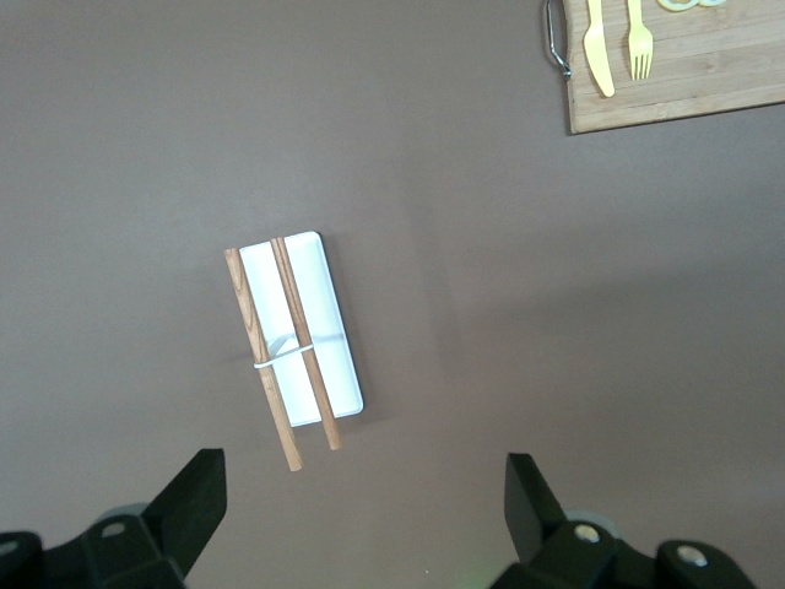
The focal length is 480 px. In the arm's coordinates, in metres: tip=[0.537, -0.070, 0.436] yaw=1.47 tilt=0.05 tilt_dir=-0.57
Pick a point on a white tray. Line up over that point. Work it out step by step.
White tray: at (321, 319)
Spot straight below the gripper: (395, 304)
Gap right in the image ≈ -0.093 m
Gap up in the image ≈ -0.016 m
Image right, in the arm's axes = (cos(yaw), sin(yaw)) = (cos(1.47), sin(1.47)) = (0.101, 0.995)
Image up, in the arm's axes = (-sin(yaw), cos(yaw)) = (-0.995, 0.101)
Move = gap right · image right + gap up · image up = -0.093 · (0.101, 0.995) + (-0.016) · (-0.995, 0.101) = (0.007, -0.094) m
Goal = tip + move = (0.537, -0.070) + (0.007, -0.094) = (0.544, -0.164) m
Length of the move = √(0.007² + (-0.094)²) = 0.094 m
Lined up already (within 0.02 m)? 0.094 ≥ 0.02, so no
